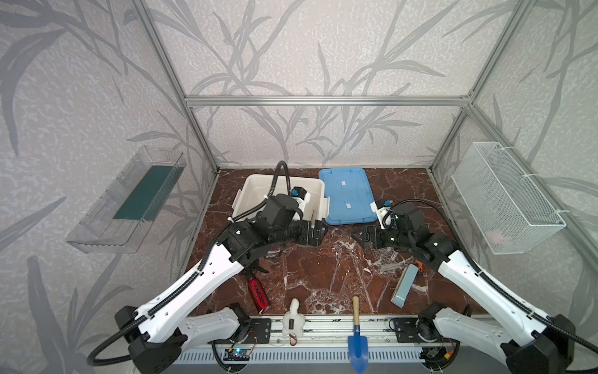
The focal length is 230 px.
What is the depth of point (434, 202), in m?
1.094
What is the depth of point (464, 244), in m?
1.007
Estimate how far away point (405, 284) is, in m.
0.801
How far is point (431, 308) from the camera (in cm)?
67.8
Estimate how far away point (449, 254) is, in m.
0.516
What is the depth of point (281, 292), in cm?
83.5
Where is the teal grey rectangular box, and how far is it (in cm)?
(399, 297), 78.0 cm
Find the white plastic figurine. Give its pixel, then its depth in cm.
(293, 321), 73.7 cm
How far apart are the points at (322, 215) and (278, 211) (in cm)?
39.4
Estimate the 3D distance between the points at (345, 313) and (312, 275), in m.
0.173
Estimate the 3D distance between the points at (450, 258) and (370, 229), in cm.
22.1
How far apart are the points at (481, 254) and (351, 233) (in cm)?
61.4
